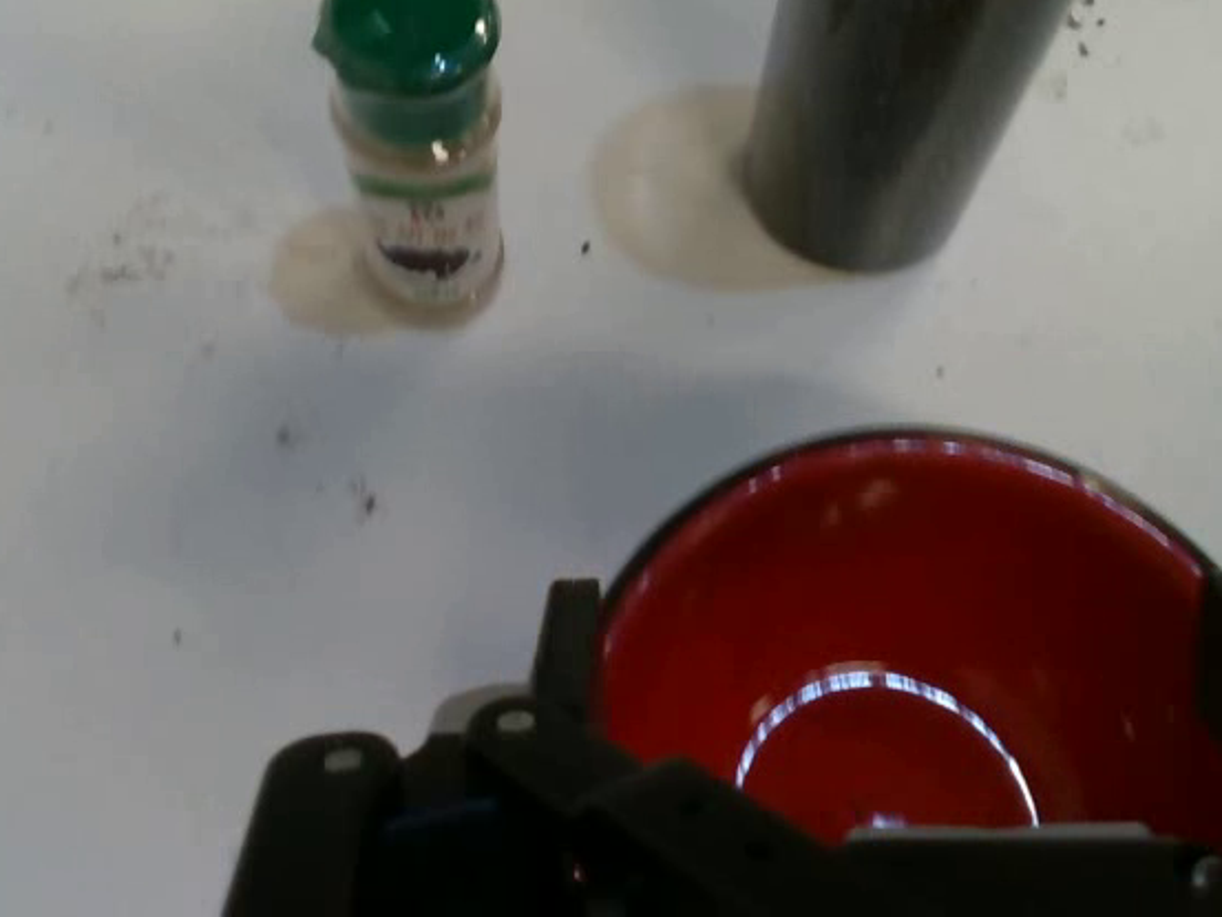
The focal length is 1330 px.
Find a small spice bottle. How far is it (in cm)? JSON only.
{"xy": [414, 144], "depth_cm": 29.2}
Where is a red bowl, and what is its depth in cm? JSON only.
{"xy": [931, 544], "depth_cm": 30.6}
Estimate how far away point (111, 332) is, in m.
0.358
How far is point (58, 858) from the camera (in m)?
0.304
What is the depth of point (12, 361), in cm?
35.4
